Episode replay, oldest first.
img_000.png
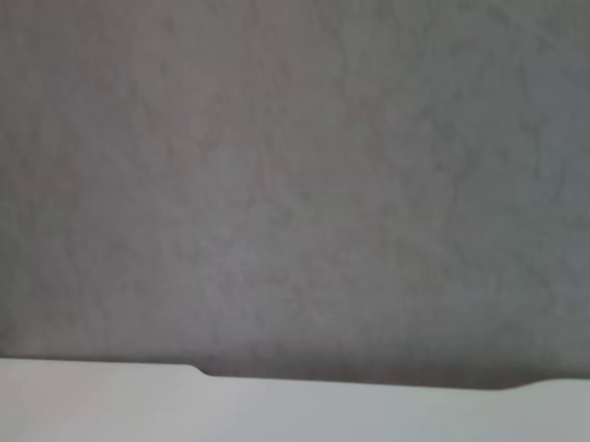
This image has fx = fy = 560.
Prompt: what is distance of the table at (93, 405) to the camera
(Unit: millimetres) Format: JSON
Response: {"value_mm": 606}

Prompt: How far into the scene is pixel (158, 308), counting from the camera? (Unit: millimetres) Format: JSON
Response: {"value_mm": 672}

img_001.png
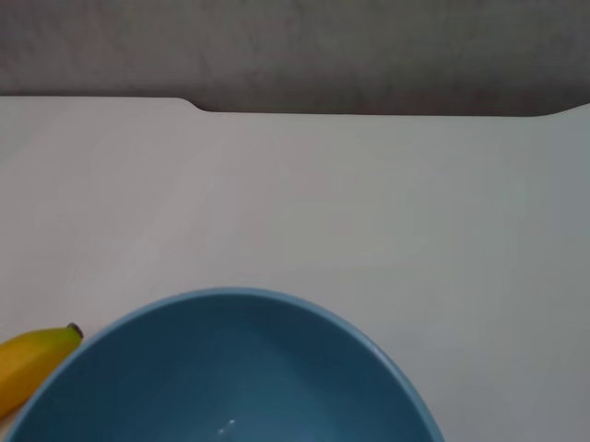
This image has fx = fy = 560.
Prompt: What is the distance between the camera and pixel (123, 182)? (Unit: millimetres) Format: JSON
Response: {"value_mm": 507}

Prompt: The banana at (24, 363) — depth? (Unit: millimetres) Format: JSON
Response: {"value_mm": 351}

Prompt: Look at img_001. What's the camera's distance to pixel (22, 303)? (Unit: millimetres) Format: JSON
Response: {"value_mm": 419}

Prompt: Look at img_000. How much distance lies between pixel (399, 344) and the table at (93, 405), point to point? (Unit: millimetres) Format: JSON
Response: {"value_mm": 333}

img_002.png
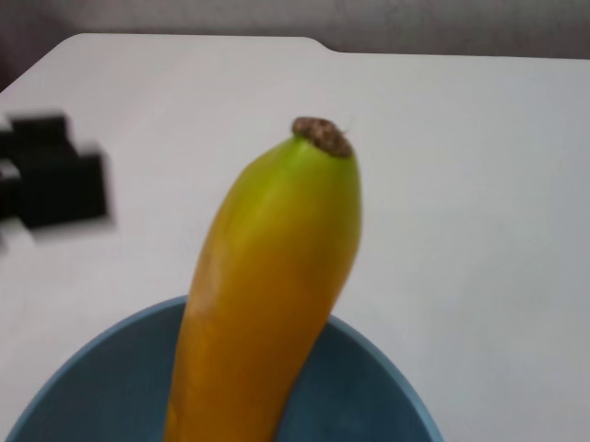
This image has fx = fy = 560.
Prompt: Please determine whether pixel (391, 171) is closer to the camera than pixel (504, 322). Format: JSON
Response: {"value": false}

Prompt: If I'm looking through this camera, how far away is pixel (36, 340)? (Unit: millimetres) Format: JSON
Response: {"value_mm": 369}

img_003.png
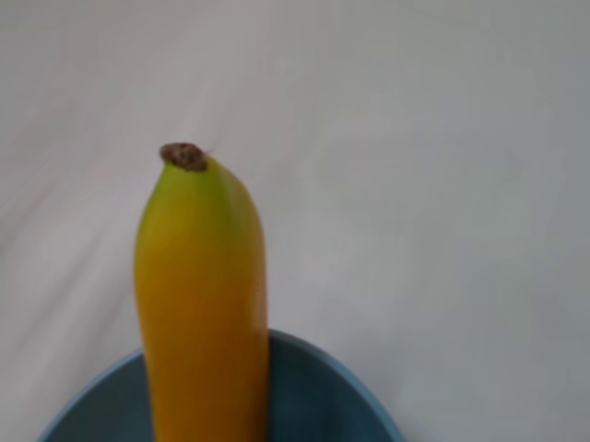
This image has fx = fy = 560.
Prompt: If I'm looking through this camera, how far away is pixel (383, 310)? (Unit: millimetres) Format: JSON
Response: {"value_mm": 268}

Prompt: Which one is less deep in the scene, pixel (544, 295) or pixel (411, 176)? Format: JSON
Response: {"value": "pixel (544, 295)"}

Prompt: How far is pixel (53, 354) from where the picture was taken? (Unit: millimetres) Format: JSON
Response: {"value_mm": 312}

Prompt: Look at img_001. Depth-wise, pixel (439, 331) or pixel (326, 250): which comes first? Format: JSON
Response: {"value": "pixel (439, 331)"}

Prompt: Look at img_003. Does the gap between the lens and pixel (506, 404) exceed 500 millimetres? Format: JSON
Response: {"value": false}

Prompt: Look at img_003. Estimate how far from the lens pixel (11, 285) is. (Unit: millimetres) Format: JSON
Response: {"value_mm": 349}

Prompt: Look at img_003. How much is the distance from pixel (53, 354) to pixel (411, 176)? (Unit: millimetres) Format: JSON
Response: {"value_mm": 221}

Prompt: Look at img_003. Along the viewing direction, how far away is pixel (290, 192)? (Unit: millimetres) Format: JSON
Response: {"value_mm": 325}

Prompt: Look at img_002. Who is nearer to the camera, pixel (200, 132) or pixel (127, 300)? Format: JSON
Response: {"value": "pixel (127, 300)"}

